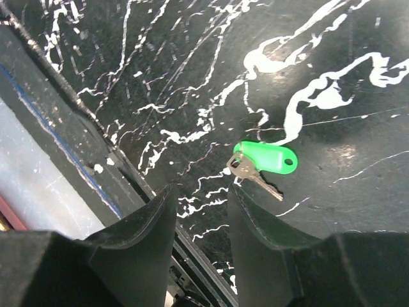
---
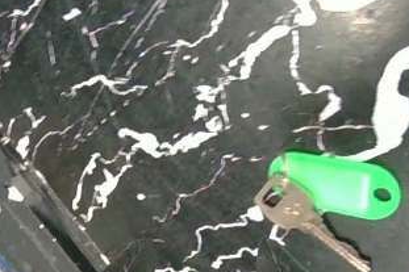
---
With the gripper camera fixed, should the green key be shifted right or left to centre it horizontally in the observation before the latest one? Left
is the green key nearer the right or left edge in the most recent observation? Right
